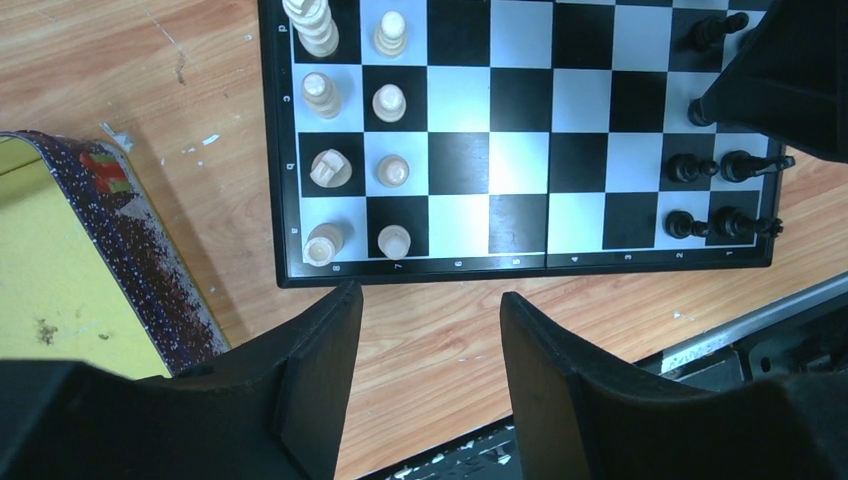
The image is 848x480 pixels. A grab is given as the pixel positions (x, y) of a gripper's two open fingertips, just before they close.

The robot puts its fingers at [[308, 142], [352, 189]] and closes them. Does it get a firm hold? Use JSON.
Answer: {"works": false, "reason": "blocked"}

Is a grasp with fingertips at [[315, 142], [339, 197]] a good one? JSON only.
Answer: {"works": false, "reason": "blocked"}

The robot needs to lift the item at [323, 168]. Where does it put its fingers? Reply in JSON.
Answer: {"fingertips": [[301, 182], [365, 152]]}

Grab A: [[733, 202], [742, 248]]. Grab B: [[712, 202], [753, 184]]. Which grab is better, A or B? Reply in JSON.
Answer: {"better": "A", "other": "slips"}

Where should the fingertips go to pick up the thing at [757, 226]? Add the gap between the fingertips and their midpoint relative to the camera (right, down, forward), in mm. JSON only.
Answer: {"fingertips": [[731, 252], [746, 194]], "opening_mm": 33, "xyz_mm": [172, -11, 239]}

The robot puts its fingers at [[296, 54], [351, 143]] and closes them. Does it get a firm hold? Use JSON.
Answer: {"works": false, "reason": "blocked"}

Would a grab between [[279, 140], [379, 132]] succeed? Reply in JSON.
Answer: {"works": false, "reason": "slips"}

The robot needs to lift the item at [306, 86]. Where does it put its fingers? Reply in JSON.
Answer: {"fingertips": [[271, 105], [377, 93]]}

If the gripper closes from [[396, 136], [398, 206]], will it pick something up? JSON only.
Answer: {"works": true}

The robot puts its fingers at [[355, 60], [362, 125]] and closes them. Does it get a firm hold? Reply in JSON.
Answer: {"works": false, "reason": "misses"}

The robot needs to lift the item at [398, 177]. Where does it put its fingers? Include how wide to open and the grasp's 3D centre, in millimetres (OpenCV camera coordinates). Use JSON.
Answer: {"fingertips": [[392, 134], [392, 207]], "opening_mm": 35, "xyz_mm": [-19, -35, 210]}

